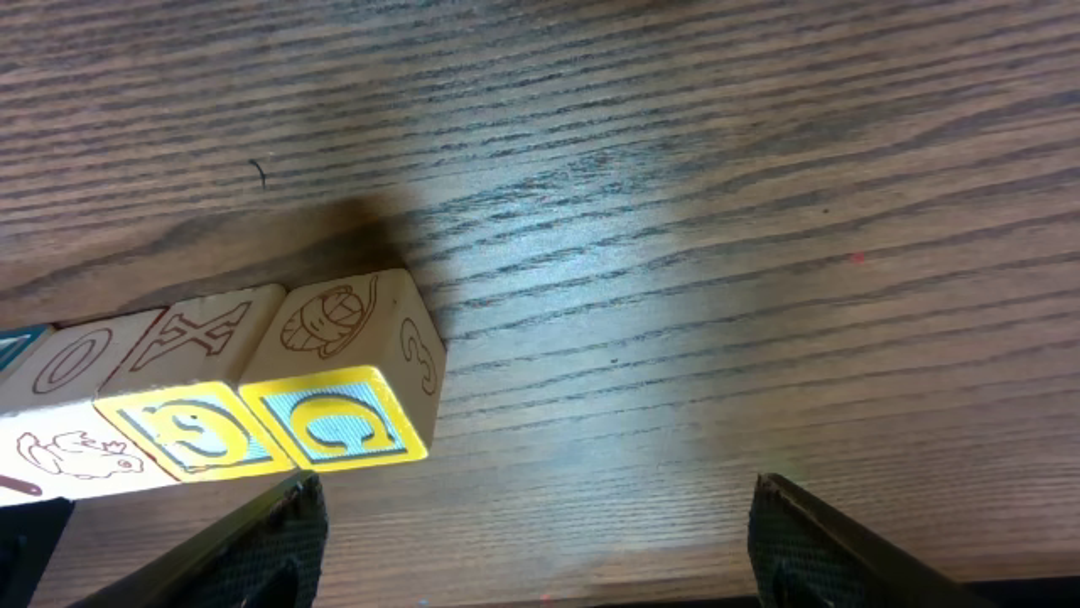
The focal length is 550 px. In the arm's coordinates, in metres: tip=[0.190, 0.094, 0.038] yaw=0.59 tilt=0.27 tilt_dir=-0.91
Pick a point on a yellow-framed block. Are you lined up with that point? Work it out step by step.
Yellow-framed block: at (331, 414)
Spot straight below the gripper: (532, 319)
Offset right in the picture ≈ -0.040 m
Offset up in the picture ≈ 0.001 m
Picture right, in the arm's axes = (cos(yaw), sin(yaw)) = (cos(0.59), sin(0.59)) = (0.831, 0.556)
Picture up, in the arm's axes = (-sin(yaw), cos(yaw)) = (-0.556, 0.831)
Move = offset right · picture right + offset up · picture up = -0.040 · (0.831, 0.556) + 0.001 · (-0.556, 0.831) = (-0.034, -0.021) m
New position = tip + move = (0.190, 0.094) + (-0.034, -0.021) = (0.156, 0.073) m
Length of the move = √((-0.034)² + (-0.021)²) = 0.040 m
Lined up (within 0.02 m)? 0.040 ≥ 0.02, so no
